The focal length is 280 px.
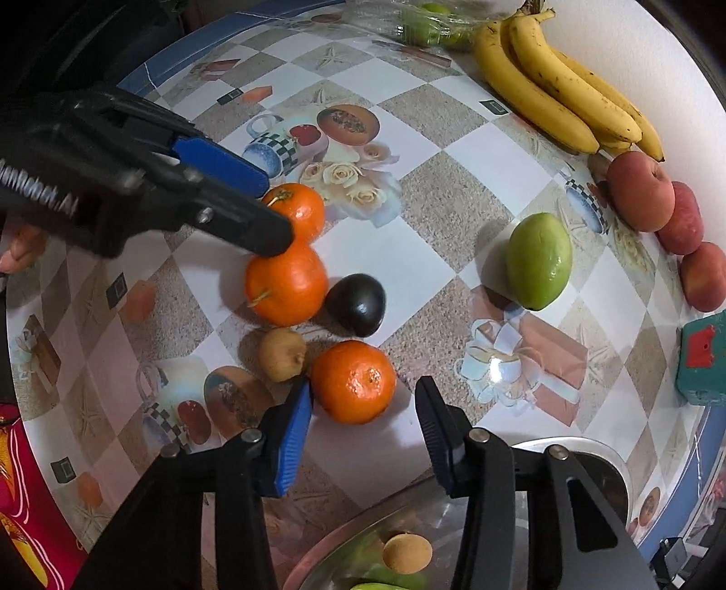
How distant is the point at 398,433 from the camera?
0.431 ft

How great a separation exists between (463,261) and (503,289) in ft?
0.094

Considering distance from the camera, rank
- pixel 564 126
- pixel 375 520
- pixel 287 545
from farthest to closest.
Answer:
pixel 564 126 → pixel 287 545 → pixel 375 520

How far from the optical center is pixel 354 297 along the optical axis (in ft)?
0.396

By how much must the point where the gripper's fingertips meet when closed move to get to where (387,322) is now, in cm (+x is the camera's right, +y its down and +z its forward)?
(1.2, -3.1, 1.4)

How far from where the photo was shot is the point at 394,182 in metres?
0.159

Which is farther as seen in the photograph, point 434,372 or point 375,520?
point 434,372

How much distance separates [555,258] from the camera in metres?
0.113

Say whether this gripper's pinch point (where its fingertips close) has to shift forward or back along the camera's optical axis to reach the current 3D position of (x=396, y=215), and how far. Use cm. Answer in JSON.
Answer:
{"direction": "forward", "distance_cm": 2.5}

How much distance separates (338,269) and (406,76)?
0.199 metres

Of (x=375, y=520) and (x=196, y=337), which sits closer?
(x=375, y=520)

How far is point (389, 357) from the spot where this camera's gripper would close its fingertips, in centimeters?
2.1

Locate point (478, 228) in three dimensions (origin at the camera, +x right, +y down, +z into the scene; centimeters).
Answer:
(7.0, -5.1, 15.2)

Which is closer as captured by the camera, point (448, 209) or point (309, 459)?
point (309, 459)

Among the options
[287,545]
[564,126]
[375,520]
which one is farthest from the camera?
[564,126]

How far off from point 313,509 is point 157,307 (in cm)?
15.6

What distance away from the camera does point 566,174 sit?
160 mm

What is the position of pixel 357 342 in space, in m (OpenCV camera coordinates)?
(-0.002, 0.013, 0.118)

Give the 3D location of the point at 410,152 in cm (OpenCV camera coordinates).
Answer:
(3.3, -10.7, 16.3)

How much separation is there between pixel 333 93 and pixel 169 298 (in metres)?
0.203

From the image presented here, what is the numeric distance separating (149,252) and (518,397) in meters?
0.258

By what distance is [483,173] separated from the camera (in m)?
0.159

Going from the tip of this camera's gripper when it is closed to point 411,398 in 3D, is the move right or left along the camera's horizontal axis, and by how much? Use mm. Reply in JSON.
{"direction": "right", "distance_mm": 24}

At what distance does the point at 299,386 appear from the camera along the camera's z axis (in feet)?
0.346

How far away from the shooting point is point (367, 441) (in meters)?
0.131

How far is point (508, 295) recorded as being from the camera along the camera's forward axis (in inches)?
5.67

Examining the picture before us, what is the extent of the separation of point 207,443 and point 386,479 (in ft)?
0.336
